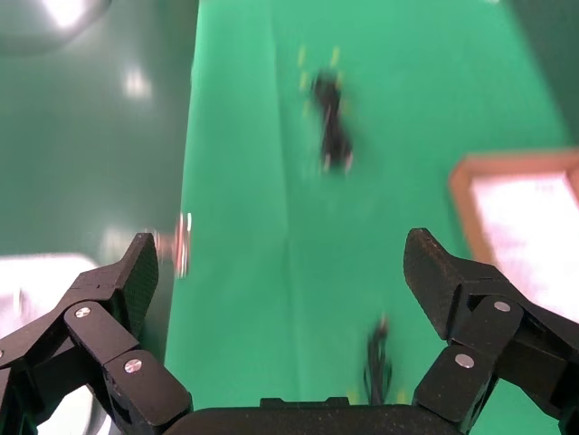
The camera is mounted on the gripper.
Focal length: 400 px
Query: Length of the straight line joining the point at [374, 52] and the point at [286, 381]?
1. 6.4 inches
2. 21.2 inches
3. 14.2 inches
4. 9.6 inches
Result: 2.
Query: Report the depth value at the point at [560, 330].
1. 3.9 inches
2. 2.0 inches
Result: 1.
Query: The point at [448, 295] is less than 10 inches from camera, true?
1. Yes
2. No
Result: 1.
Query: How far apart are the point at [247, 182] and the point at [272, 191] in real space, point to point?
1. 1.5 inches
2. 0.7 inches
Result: 1.
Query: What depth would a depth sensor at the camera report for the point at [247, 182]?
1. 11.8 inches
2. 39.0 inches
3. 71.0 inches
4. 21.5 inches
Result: 4.
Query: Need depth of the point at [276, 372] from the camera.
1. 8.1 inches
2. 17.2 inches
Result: 2.
